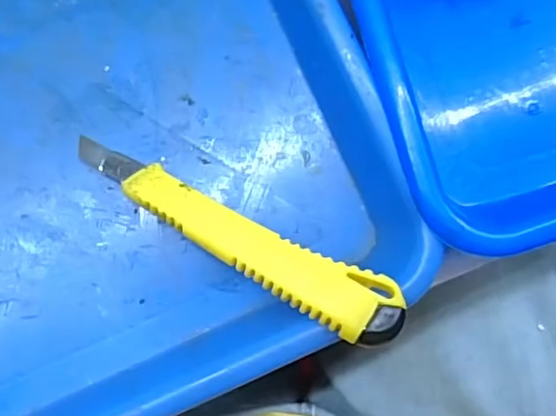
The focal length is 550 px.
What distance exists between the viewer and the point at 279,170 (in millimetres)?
227

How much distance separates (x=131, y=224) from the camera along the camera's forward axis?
0.220 meters

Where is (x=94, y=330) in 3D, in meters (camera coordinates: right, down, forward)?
(-0.071, 0.048, 0.215)

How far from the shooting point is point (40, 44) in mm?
226

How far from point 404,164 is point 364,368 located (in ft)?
0.605

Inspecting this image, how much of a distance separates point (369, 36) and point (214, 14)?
0.069 m

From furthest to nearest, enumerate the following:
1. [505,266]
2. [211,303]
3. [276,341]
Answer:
[505,266] → [211,303] → [276,341]

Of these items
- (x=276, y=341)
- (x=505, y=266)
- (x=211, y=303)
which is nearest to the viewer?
(x=276, y=341)

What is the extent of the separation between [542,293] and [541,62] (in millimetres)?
125

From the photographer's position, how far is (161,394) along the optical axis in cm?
18.9

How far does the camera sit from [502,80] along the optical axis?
23.4 centimetres

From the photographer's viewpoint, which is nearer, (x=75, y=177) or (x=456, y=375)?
(x=75, y=177)

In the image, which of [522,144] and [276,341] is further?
[522,144]

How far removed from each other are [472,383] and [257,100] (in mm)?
190

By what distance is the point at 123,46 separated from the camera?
0.229 metres

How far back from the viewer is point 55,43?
0.226m

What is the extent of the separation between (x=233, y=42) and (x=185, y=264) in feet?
0.310

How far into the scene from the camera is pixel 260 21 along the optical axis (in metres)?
0.232

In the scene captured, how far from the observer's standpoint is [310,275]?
0.191 meters

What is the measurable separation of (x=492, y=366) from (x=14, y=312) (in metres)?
0.236

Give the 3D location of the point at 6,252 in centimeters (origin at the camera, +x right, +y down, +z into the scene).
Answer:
(-10.6, 1.8, 21.7)

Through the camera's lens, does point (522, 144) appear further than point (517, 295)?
No

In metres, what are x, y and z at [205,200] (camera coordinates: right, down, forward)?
(-0.027, -0.003, 0.205)
